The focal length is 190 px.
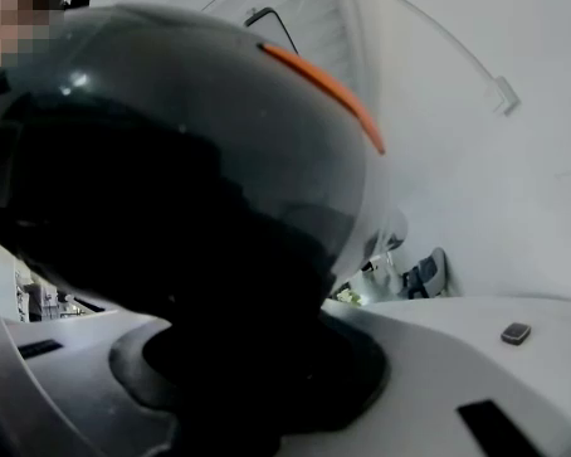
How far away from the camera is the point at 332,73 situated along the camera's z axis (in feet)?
4.939

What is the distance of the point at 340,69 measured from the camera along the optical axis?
147.5cm

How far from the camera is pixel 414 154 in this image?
1.246m

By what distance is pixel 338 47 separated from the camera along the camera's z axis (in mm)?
1203

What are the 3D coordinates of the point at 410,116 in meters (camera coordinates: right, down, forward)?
(0.836, -0.675, 1.009)

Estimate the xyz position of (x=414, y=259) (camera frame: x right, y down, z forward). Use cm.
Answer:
(172.8, 45.8, 239.9)

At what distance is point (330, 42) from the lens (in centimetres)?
113.6

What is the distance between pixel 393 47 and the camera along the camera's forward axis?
2.279 ft

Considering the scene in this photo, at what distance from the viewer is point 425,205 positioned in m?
1.446

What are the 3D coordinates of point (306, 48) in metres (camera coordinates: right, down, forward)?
(0.234, -1.447, 1.154)

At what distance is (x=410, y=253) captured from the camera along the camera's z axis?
8.233 ft

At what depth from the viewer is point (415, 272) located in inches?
64.32
